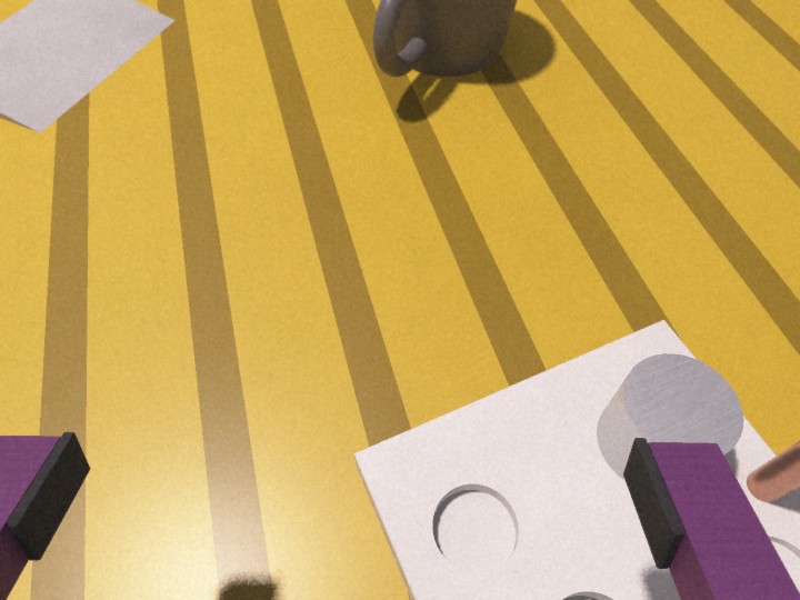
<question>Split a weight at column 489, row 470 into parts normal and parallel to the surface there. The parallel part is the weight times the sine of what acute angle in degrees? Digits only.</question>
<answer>0</answer>
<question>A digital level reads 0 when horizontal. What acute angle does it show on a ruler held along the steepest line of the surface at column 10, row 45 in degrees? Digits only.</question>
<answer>11</answer>
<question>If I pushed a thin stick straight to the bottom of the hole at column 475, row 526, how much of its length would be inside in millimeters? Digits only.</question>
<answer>6</answer>
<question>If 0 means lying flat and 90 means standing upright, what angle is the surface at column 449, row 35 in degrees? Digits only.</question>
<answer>84</answer>
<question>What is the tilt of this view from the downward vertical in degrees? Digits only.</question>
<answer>34</answer>
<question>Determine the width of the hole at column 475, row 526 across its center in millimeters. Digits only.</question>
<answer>24</answer>
